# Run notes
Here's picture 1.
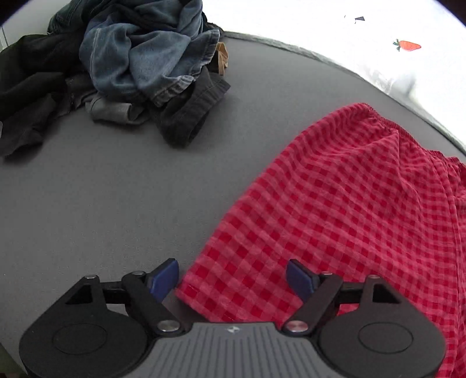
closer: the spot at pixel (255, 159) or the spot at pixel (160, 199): spot at pixel (160, 199)
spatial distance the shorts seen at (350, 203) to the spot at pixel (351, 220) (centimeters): 1.8
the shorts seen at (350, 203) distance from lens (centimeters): 17.8
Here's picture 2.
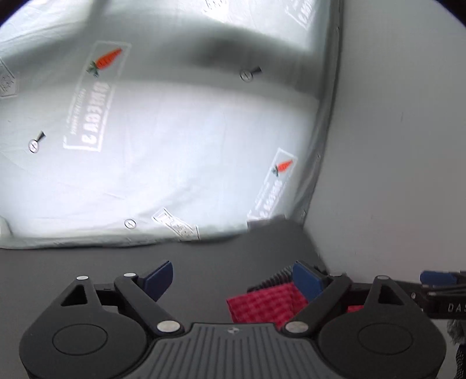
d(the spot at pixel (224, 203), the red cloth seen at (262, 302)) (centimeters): 31.1
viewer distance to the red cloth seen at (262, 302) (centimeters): 31.9
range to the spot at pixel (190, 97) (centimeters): 39.0
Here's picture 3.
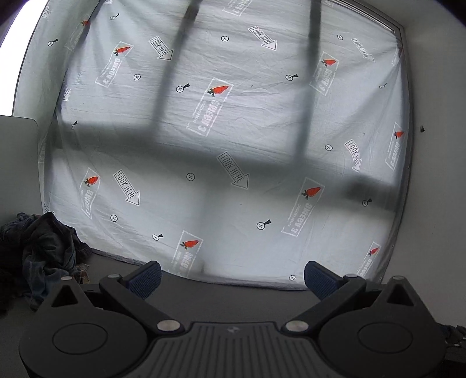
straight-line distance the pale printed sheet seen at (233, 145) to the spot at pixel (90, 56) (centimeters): 78.7
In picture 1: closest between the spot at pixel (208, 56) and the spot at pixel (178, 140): spot at pixel (178, 140)
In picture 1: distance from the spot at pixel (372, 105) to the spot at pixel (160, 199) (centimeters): 41.3
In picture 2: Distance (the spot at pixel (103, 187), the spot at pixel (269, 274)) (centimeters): 43.5
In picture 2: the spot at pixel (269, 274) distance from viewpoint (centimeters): 49.8
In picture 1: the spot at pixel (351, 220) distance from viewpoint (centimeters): 17.0
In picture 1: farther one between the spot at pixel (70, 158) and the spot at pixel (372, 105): spot at pixel (372, 105)
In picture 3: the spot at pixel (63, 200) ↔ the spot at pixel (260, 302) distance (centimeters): 93.0
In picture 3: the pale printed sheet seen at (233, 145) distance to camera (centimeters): 72.3
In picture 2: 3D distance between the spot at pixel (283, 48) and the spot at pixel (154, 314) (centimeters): 55.2
